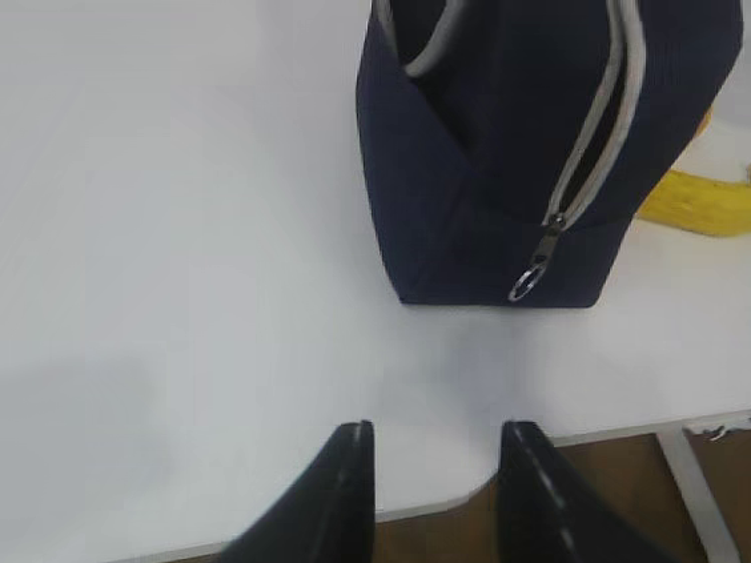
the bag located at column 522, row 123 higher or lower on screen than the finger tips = Higher.
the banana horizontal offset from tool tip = 19.3 cm right.
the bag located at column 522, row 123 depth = 29.9 cm.
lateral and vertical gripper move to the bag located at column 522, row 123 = 4.0 cm right / 4.3 cm up.
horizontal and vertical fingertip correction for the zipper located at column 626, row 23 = 7.9 cm right / 8.4 cm up.
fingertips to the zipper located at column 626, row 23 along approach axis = 19.7 cm.
